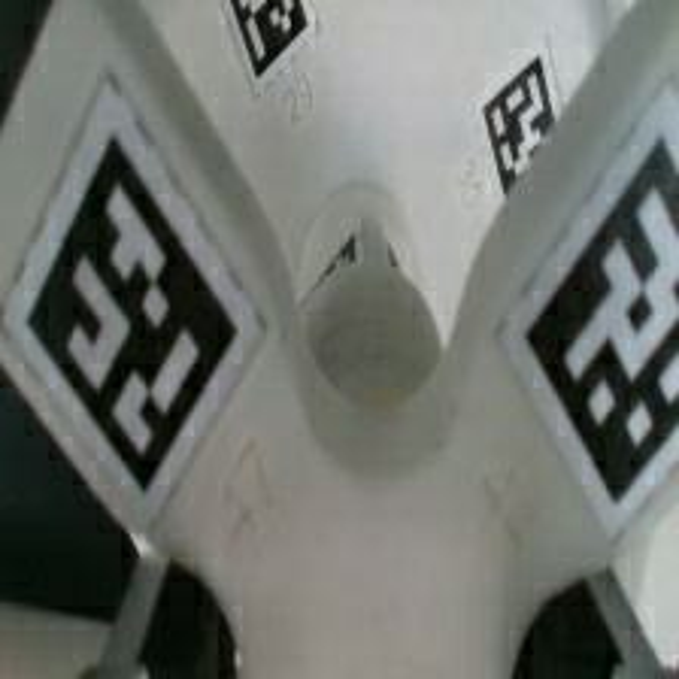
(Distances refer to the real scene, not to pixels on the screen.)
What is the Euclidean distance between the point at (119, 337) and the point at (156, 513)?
15 millimeters.

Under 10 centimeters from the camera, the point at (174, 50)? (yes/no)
No.

